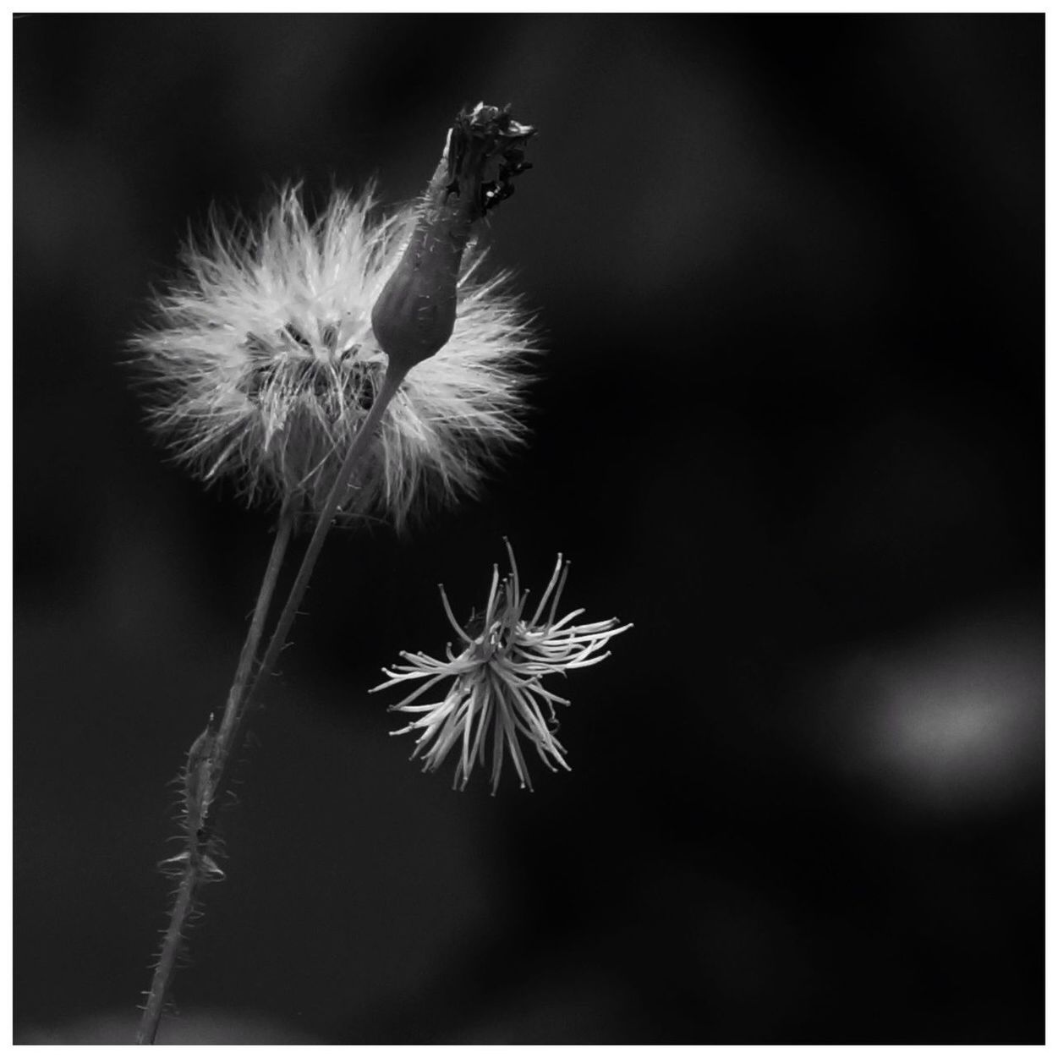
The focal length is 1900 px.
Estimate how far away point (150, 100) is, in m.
0.130
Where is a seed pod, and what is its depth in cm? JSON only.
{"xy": [447, 234], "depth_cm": 10.1}
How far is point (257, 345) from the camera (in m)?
0.115
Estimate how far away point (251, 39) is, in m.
0.130
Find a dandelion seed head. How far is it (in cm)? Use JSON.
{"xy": [325, 359], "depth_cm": 11.3}
